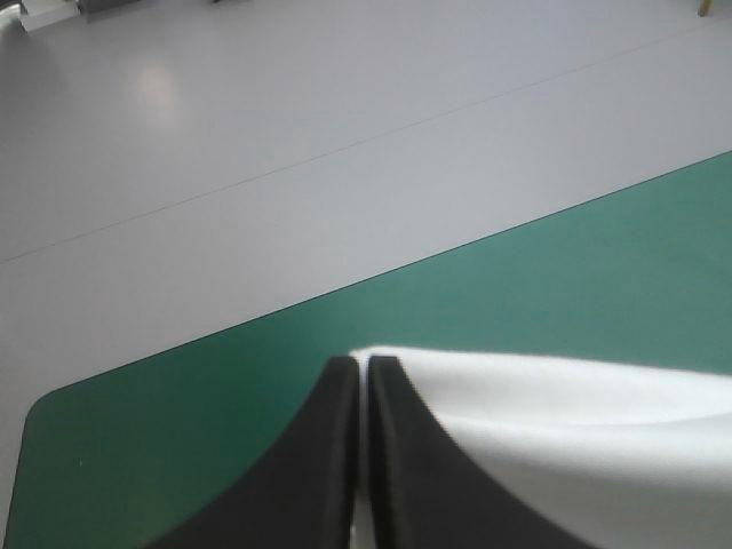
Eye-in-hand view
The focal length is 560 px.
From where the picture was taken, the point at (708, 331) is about 22.6 in away.
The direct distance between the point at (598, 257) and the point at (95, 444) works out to 23.9 in.
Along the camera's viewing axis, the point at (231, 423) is 24.0 in out.
